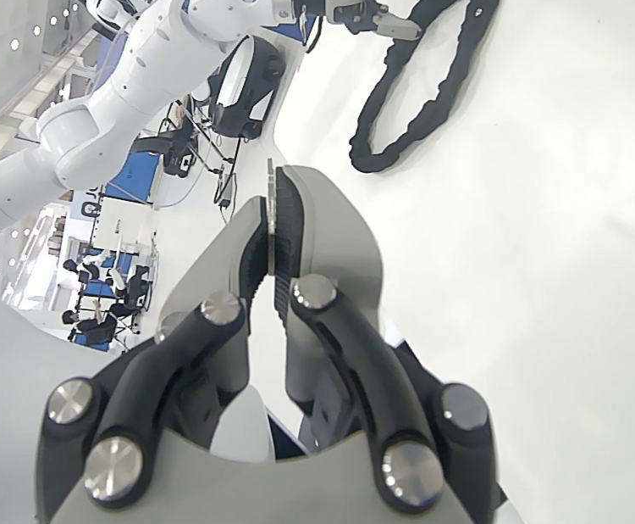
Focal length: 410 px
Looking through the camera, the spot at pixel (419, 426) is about 7.1 cm away.
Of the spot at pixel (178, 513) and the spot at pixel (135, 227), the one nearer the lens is the spot at pixel (178, 513).
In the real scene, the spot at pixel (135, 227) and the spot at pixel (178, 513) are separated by 461.1 cm, point to point.
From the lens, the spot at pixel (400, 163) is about 48.8 cm away.
